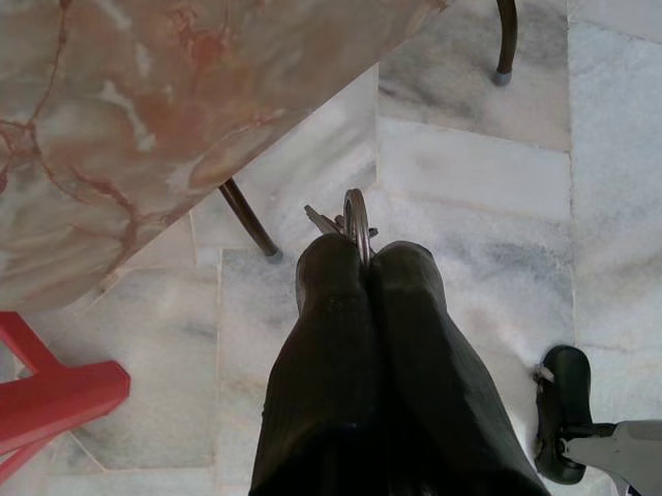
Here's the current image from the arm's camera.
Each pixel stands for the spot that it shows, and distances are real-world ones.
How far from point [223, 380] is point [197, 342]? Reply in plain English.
That's roughly 7.7 centimetres.

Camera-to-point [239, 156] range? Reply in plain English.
About 44.4 centimetres.

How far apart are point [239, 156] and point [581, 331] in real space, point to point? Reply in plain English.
Close to 58.9 centimetres.

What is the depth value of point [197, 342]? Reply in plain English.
It's roughly 69.1 centimetres from the lens.

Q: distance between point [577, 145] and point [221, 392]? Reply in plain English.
Somewhere around 72.2 centimetres.

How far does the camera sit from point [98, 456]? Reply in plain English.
Looks like 68.0 centimetres.

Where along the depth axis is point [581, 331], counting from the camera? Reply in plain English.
I'd say 66.6 centimetres.

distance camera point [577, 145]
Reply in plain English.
Point [577, 145] sits about 70.4 centimetres away.

